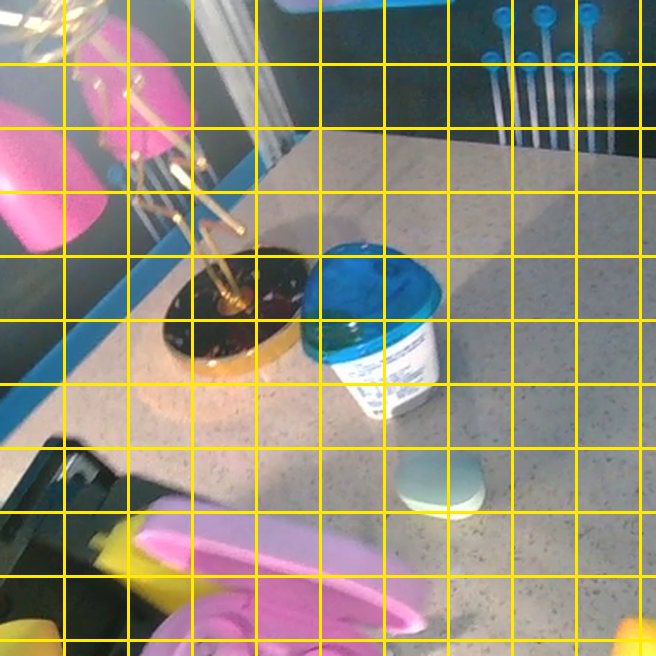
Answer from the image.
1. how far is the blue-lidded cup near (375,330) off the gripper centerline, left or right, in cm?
It's 2.9 centimetres to the right.
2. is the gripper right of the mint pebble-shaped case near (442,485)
no
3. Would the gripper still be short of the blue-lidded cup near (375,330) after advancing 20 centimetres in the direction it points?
yes
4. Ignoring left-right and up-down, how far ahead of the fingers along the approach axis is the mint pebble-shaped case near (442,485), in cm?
Estimated 29.7 centimetres.
